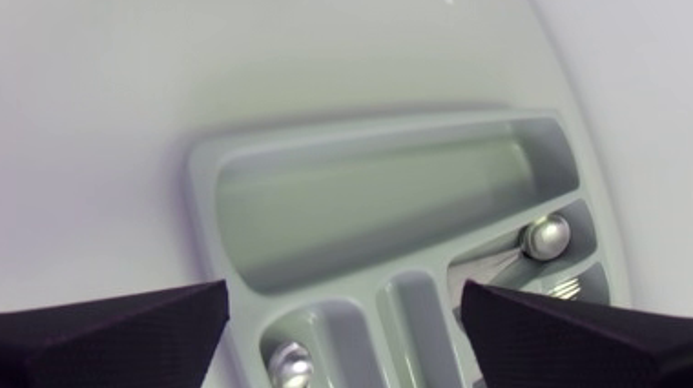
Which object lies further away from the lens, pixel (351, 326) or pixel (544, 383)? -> pixel (351, 326)
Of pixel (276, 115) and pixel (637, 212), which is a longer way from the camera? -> pixel (637, 212)
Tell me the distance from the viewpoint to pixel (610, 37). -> Approximately 51.6 cm.
